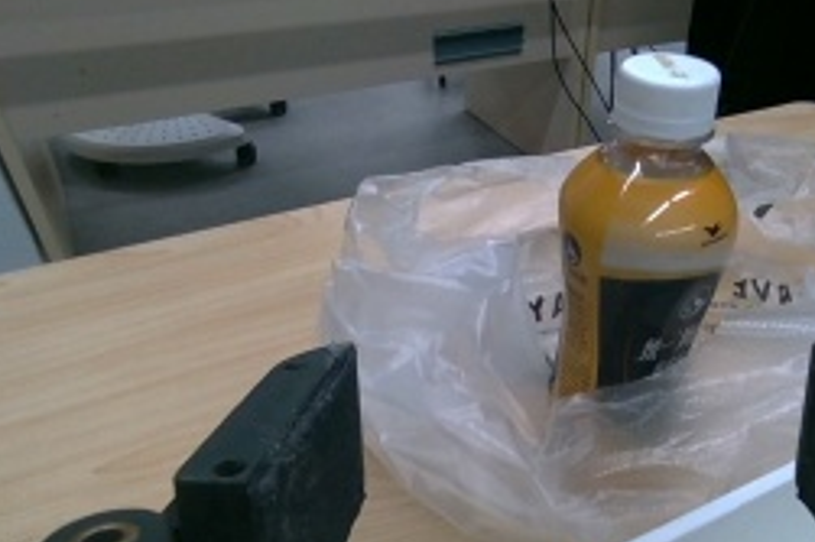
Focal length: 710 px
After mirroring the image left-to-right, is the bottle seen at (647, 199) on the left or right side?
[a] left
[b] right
[a]
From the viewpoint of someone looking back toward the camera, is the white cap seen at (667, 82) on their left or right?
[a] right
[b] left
[b]
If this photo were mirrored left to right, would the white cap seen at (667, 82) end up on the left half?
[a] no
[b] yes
[b]
